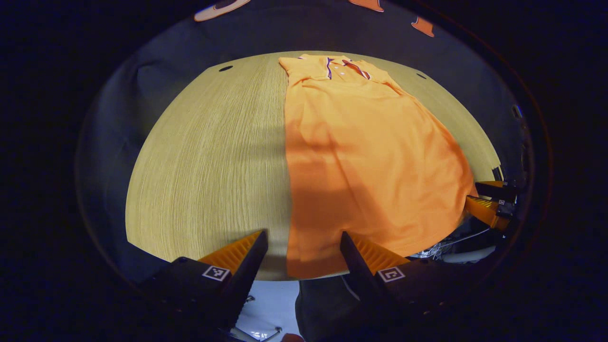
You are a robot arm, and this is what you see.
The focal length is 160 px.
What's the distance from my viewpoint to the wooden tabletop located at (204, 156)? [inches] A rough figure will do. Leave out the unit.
7
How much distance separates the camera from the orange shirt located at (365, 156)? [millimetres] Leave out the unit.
180
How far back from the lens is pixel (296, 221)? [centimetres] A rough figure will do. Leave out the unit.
15
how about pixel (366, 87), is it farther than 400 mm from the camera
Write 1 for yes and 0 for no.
0
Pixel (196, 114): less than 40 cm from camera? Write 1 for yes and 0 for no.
1
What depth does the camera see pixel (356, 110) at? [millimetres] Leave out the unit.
215
